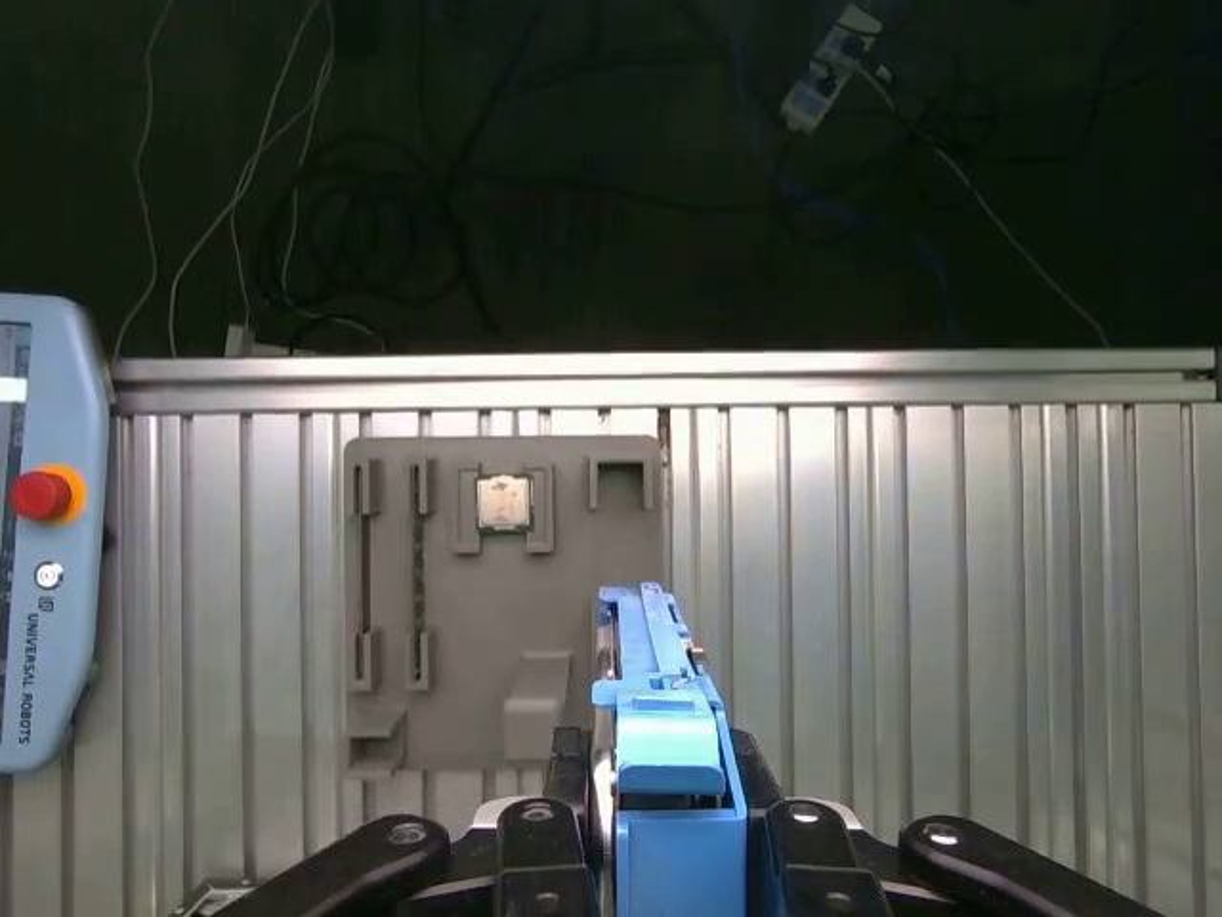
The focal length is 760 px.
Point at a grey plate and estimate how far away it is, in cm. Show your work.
Pixel: (497, 595)
Edge pixels: (503, 438), (506, 767)
Apparent size = √((506 - 503)² + (767 - 438)²) = 329 px
Physical size ≈ 21.6 cm
Depth = focal length · physical size / apparent size = 760 · 21.6 / 329 = 49.9 cm
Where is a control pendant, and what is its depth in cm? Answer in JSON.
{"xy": [39, 574], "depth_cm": 46.2}
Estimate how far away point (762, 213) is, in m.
1.36
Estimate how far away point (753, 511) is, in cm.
50.8
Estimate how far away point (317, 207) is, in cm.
135.2
